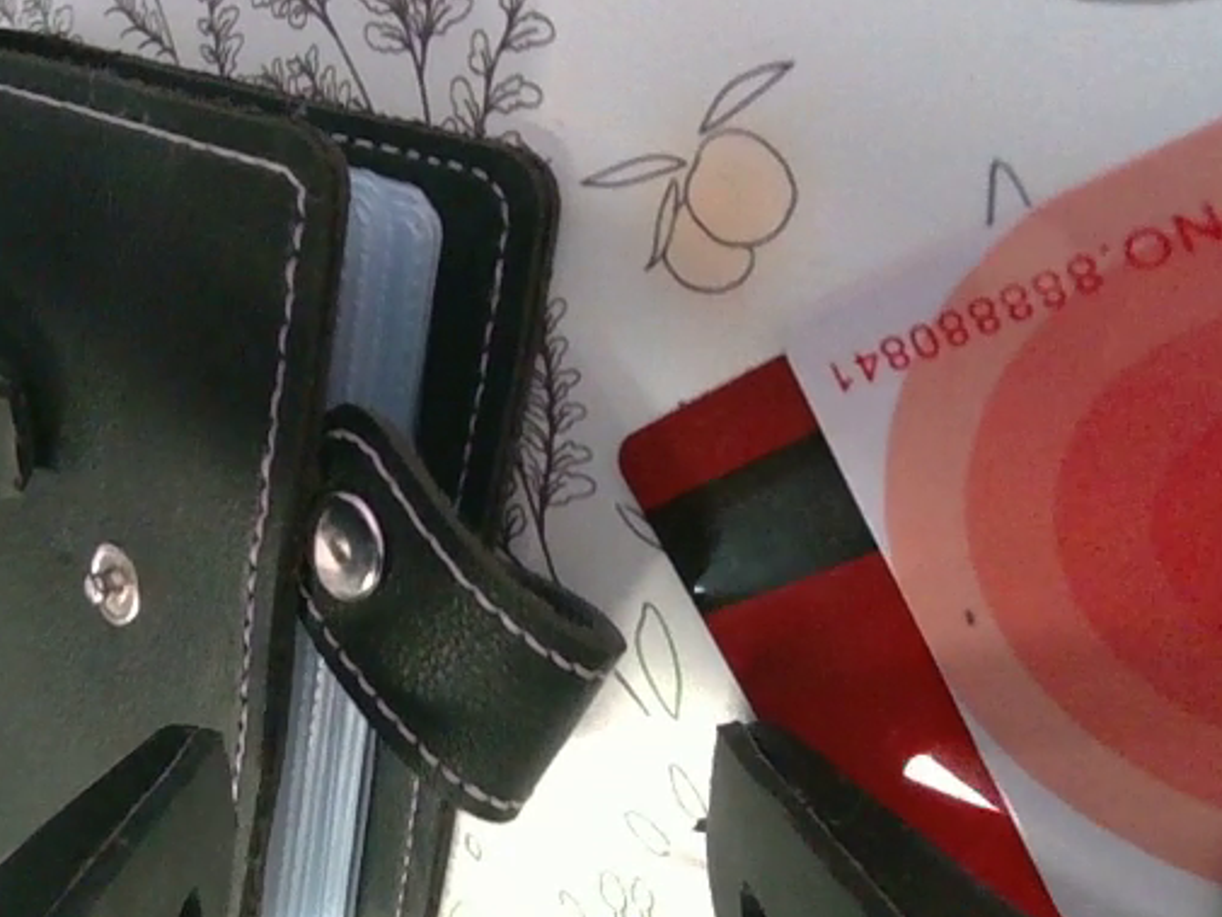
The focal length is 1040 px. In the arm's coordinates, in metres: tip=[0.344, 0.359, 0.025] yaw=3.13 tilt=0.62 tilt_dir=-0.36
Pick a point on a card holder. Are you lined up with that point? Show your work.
Card holder: at (134, 185)
Spot straight below the gripper: (482, 780)
Gap right in the image ~ -0.034 m
Gap up in the image ~ 0.054 m
Image right, in the arm's axes = (cos(yaw), sin(yaw)) = (cos(3.13), sin(3.13)) = (-1.000, 0.012)
Image up, in the arm's axes = (-sin(yaw), cos(yaw)) = (-0.012, -1.000)
Move = gap right * image right + gap up * image up = -0.034 * (-1.000, 0.012) + 0.054 * (-0.012, -1.000) = (0.033, -0.054) m
New position = tip + move = (0.344, 0.359) + (0.033, -0.054) = (0.377, 0.305) m
Distance to move = sqrt(0.033**2 + (-0.054)**2) = 0.063 m
Lined up (within 0.02 m)? 0.063 >= 0.02, so no
